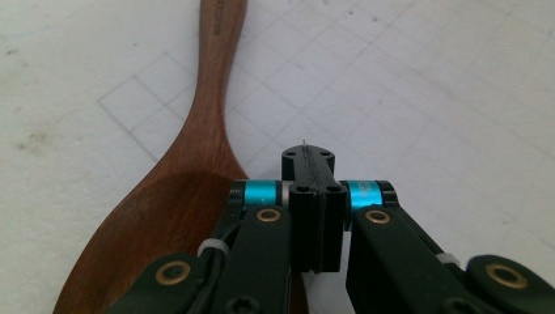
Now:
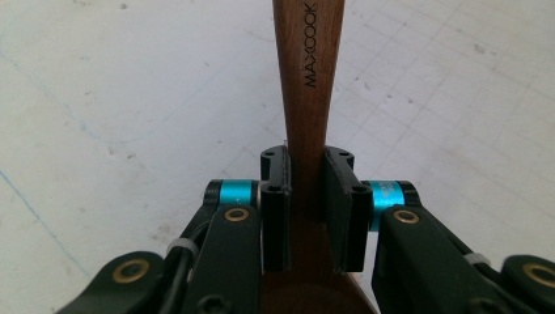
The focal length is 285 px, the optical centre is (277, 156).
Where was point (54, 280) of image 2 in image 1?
out of view
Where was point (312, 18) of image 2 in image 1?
moved
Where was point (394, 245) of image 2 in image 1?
on the gripper
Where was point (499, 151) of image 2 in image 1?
[475, 76]
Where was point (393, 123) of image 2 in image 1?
[353, 40]
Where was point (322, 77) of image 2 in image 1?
moved
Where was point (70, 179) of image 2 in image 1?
out of view
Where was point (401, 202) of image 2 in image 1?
on the gripper
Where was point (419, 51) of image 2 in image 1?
out of view
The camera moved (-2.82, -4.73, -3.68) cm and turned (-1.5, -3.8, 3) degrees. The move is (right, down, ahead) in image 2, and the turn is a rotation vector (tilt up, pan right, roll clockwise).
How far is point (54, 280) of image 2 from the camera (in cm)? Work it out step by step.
Match in image 1: out of view, so can't triangulate
Depth ≈ 15.2 cm
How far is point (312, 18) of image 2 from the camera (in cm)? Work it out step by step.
Match in image 1: it moved, so can't triangulate
Depth ≈ 7.9 cm
